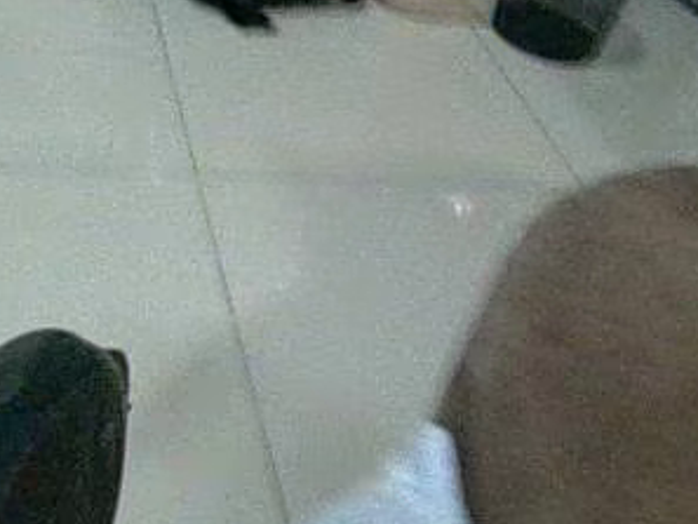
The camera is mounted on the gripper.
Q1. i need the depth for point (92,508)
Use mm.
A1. Approx. 90 millimeters.

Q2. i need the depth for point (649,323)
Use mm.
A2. Approx. 495 millimeters.

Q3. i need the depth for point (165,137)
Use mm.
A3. Approx. 1173 millimeters.

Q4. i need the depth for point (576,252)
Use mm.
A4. Approx. 554 millimeters.

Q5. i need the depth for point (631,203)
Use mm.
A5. Approx. 610 millimeters.

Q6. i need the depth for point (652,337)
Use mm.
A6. Approx. 485 millimeters.

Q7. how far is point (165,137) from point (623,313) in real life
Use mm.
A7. Approx. 788 millimeters.

